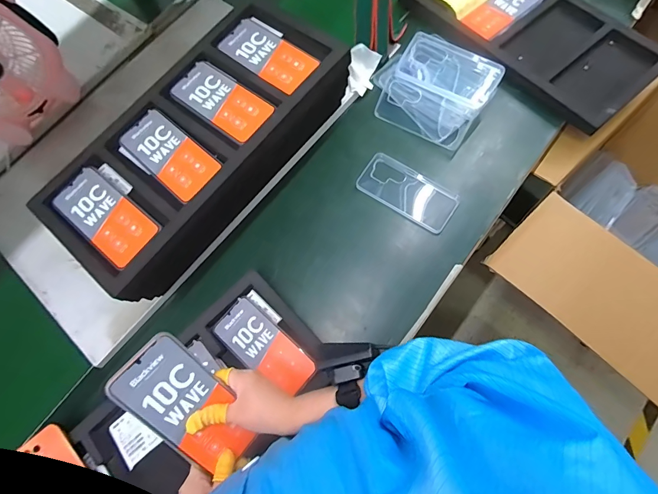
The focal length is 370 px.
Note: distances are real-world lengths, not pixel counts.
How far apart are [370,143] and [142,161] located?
15.13 inches

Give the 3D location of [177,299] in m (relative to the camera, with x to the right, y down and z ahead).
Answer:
(-0.265, 0.093, 0.654)

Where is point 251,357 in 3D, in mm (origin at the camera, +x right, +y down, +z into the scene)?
(-122, 173, 588)

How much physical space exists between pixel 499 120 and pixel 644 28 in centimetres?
74.4

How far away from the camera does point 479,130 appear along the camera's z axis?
0.682 meters

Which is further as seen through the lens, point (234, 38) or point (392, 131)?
point (392, 131)

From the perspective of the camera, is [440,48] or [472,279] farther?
[472,279]

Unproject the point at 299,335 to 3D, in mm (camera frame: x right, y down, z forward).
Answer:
(-49, 146, 613)

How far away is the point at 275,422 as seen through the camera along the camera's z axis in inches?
15.61

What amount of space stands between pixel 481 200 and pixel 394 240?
0.533 ft

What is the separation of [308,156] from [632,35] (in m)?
0.635

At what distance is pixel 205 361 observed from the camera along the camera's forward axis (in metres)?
0.588

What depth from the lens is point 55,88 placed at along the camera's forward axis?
77.5 cm

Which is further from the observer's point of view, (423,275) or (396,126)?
(396,126)

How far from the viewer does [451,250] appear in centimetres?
62.4

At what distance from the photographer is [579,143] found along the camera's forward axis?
705 millimetres

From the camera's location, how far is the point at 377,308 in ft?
2.036

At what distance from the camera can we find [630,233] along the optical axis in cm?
90.6

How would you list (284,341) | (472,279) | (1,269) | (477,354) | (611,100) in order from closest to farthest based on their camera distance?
(477,354), (284,341), (611,100), (1,269), (472,279)

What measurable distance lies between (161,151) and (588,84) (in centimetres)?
74.2

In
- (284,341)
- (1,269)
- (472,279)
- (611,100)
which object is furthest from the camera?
(472,279)

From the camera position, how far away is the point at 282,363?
58.4 centimetres

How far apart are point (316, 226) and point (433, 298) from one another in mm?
231
